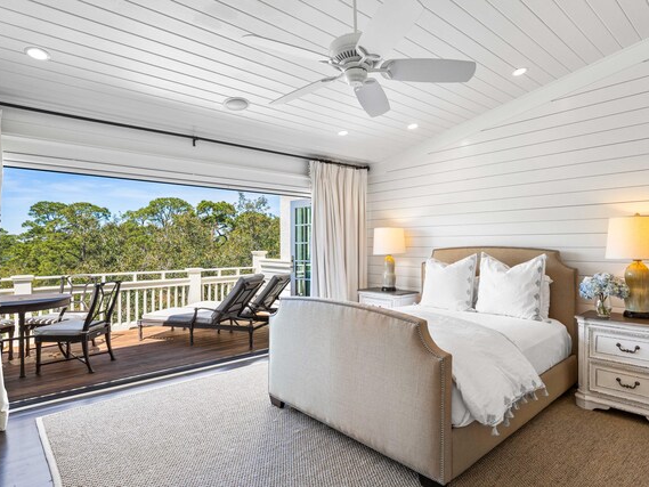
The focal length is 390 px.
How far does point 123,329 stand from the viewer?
6133 mm

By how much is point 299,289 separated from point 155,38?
12.3ft

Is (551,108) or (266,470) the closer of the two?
(266,470)

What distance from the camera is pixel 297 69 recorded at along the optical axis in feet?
9.54

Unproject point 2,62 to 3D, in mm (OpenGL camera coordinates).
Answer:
(-2024, 1142, -2488)

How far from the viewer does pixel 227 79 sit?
2961mm

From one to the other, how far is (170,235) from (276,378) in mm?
7033

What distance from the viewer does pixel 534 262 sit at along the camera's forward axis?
3419 mm

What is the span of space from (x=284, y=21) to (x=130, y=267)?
761cm

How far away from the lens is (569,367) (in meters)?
3.18

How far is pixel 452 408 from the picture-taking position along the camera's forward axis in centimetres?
195

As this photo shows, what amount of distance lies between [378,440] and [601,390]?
6.20 ft

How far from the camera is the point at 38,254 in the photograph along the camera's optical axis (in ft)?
24.5

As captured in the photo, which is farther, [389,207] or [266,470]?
[389,207]

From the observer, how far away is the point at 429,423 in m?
1.90

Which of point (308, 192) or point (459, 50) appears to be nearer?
point (459, 50)

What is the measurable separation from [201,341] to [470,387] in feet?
13.8

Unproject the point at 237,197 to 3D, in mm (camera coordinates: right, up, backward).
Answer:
(-2247, 1186, -10179)

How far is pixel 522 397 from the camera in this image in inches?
90.1

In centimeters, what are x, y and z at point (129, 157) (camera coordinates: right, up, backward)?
(-180, 79, -364)

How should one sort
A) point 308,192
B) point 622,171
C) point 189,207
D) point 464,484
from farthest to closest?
point 189,207
point 308,192
point 622,171
point 464,484

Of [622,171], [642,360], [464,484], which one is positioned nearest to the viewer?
[464,484]

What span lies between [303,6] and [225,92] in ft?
3.72
